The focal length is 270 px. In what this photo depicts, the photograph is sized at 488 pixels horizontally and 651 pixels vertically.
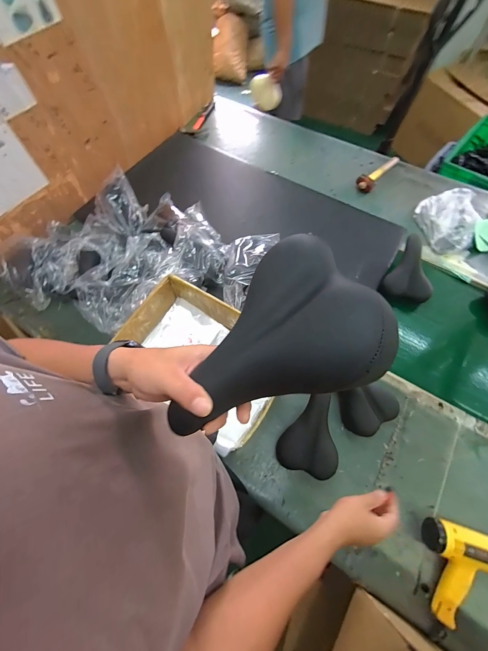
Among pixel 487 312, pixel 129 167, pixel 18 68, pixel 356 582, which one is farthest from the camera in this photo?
pixel 129 167

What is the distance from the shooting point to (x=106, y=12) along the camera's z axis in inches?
32.81

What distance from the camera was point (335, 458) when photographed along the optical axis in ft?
2.23

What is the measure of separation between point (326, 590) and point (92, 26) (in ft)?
6.66

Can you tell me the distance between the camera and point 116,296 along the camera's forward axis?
2.858ft

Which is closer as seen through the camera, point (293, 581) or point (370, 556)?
point (293, 581)

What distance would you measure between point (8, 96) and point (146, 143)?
0.54 m

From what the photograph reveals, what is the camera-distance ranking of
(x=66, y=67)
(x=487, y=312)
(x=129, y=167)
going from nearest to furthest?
(x=66, y=67) < (x=487, y=312) < (x=129, y=167)

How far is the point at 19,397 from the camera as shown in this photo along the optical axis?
221 mm

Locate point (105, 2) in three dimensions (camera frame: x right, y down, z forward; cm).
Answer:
(-42.4, -98.9, 81.4)

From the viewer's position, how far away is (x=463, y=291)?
1019mm

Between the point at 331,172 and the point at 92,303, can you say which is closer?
the point at 92,303

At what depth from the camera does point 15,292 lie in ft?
3.21

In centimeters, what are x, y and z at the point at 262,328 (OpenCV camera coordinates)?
(1.8, 0.3, 25.4)

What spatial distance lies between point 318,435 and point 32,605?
672mm

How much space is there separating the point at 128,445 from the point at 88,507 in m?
0.08

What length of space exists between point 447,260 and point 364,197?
0.44 meters

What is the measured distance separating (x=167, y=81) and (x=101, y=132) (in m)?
0.40

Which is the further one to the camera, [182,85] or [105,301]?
[182,85]

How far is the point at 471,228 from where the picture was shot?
1007mm

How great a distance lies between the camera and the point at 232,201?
127.2cm

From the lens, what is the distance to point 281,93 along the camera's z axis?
1.66 metres

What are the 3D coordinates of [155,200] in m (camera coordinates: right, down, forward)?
(-0.416, -0.588, 1.248)
